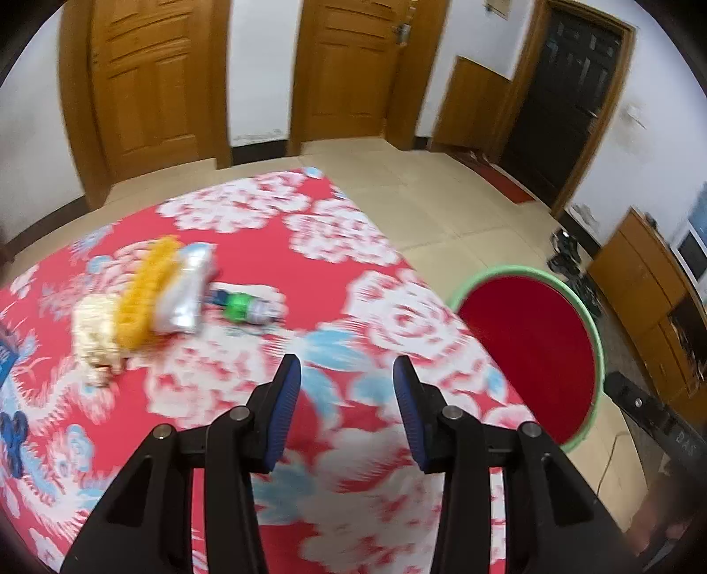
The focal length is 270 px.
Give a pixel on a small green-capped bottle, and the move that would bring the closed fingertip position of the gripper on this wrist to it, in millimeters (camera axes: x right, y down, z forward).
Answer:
[247,307], offset (-70, -25, 44)

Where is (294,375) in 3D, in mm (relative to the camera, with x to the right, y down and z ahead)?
(-24, 36, 111)

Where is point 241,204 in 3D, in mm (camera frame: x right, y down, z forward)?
(-122, -99, 277)

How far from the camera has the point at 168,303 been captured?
15.5cm

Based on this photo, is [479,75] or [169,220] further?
[479,75]

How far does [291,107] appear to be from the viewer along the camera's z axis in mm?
1286

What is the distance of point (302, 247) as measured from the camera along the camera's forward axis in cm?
24.5

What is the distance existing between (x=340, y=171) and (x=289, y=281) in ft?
4.752

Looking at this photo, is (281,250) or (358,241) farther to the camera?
(358,241)

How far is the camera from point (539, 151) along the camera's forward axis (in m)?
1.733

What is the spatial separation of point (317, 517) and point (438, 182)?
5.978 feet

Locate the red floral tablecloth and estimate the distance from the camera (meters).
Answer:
[247,239], 0.243 meters

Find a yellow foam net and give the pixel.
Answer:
(145, 294)

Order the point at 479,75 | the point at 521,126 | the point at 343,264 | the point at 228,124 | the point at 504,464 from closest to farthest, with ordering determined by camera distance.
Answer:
the point at 504,464 → the point at 343,264 → the point at 228,124 → the point at 479,75 → the point at 521,126

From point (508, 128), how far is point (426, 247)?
190.0cm

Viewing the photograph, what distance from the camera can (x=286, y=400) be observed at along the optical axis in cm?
9.6

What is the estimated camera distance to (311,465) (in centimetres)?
13.4

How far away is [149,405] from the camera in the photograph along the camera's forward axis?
0.135 meters

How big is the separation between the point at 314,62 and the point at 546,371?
190.8cm

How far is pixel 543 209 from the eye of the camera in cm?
177.0

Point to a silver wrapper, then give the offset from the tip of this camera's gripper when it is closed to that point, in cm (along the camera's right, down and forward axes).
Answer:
(188, 288), offset (-11.7, -3.7, 4.2)

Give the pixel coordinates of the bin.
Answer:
(593, 327)
